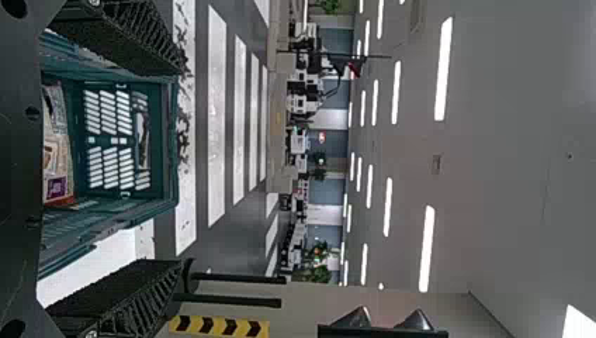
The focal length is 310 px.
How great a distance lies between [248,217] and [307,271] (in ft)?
19.96

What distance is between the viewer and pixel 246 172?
4.88m

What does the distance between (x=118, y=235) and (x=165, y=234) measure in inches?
73.82

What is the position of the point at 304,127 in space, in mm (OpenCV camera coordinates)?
(199, -1301, 9911)

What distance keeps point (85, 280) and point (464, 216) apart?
11.323ft

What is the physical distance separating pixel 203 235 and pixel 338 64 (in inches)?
184.73

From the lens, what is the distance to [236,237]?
4.41m

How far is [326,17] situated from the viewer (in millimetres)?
12298

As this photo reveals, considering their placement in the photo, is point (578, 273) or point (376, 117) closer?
point (578, 273)

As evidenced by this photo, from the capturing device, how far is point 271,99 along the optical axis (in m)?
6.81

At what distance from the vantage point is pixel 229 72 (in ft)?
12.26

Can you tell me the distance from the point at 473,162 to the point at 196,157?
274.0cm

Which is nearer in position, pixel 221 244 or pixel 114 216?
pixel 114 216

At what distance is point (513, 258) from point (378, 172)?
5352 mm

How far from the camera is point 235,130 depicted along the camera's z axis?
161.04 inches

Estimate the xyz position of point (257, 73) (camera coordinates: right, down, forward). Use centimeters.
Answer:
(-70.5, -164.1, 534.0)

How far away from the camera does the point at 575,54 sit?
1891mm

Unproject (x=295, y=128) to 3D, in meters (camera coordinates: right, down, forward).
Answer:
(-0.069, -1.173, 9.266)

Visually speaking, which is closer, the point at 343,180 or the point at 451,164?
the point at 451,164

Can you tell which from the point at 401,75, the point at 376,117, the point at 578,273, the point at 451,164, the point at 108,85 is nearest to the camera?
the point at 108,85

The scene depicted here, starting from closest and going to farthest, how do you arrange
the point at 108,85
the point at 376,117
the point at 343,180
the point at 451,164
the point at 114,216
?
the point at 114,216 → the point at 108,85 → the point at 451,164 → the point at 376,117 → the point at 343,180

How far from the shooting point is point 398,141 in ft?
19.88

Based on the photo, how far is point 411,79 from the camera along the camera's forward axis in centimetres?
538.2
